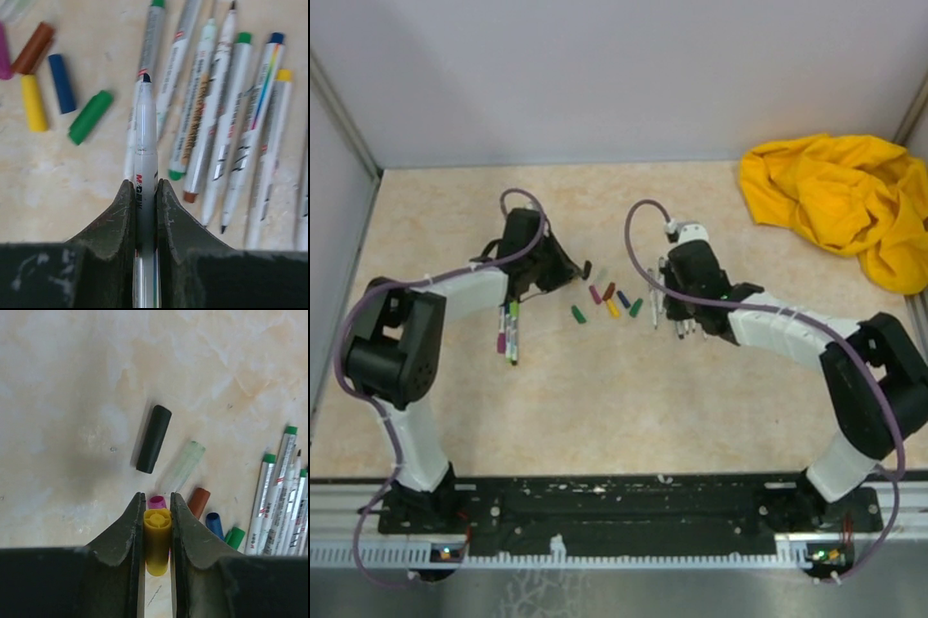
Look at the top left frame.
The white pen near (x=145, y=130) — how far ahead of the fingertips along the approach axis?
About 0.013 m, forward only.

